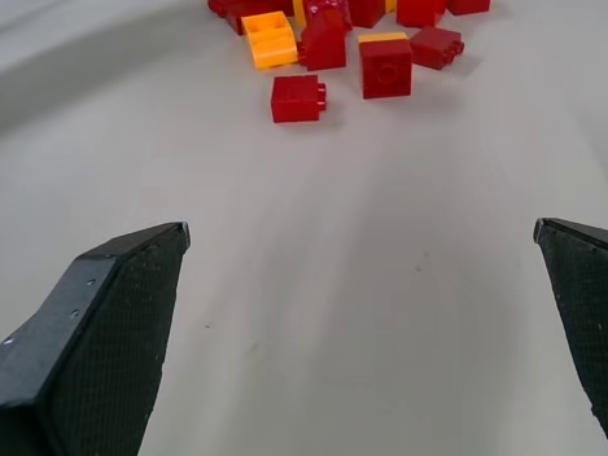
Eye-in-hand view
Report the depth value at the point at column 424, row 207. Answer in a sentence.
From where the picture was taken, the point at column 424, row 207 is about 9.4 inches away.
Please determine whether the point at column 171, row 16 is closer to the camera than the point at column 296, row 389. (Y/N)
N
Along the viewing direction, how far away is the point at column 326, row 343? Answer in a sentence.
The point at column 326, row 343 sits 7.6 inches from the camera.
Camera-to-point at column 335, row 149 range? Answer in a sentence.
The point at column 335, row 149 sits 11.0 inches from the camera.
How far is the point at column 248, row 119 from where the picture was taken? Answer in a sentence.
In this image, the depth of the point at column 248, row 119 is roughly 12.1 inches.
